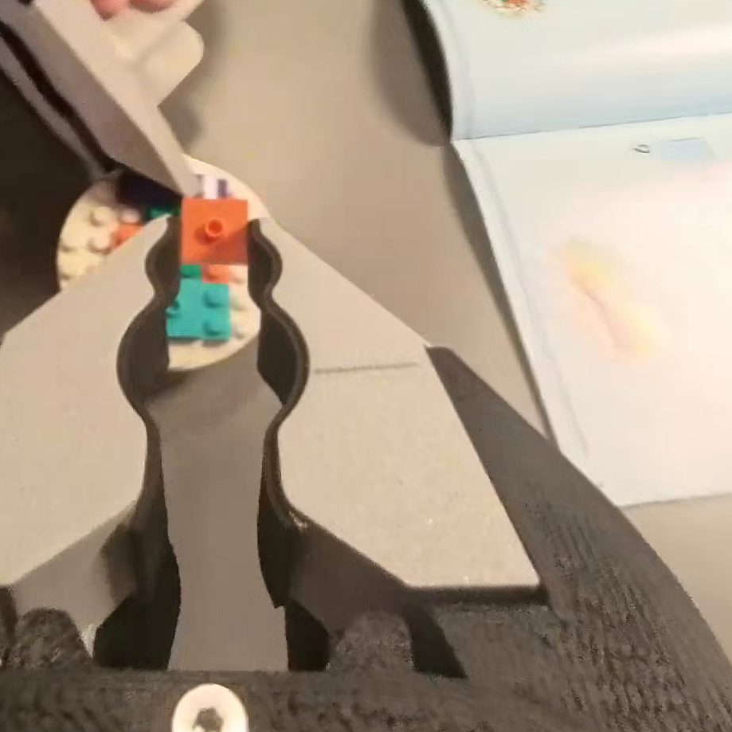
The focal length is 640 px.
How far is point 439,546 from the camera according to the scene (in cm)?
7.4

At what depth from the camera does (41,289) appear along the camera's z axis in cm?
18.5

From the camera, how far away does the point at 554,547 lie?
0.077 meters

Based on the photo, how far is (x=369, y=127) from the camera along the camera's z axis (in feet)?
0.761

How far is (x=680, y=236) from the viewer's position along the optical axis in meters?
0.235

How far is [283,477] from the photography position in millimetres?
78

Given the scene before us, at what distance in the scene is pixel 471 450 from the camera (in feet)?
0.282

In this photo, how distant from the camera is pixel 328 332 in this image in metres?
0.100
